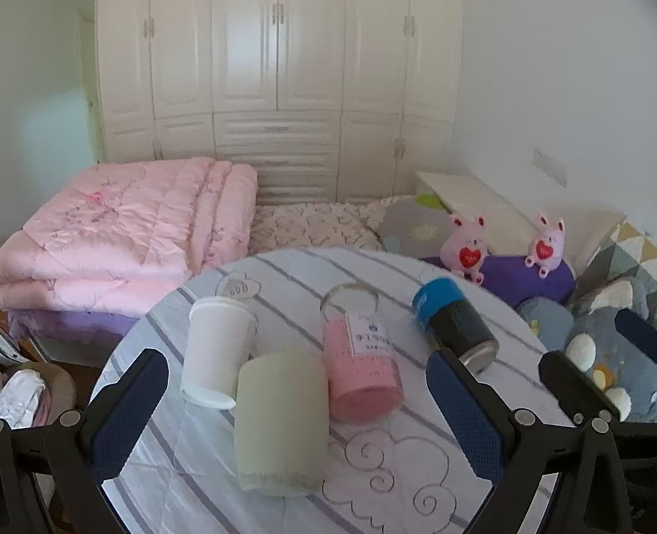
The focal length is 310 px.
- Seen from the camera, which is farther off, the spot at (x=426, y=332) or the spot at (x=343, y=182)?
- The spot at (x=343, y=182).
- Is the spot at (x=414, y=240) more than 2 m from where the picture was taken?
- Nope.
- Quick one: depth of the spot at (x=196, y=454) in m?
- About 0.22 m.
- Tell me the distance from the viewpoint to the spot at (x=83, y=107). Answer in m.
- About 2.06 m.
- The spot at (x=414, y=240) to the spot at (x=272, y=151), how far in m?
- About 1.12 m.
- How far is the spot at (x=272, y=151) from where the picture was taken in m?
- About 1.81 m.
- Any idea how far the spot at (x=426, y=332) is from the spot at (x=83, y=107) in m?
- About 3.43 m.
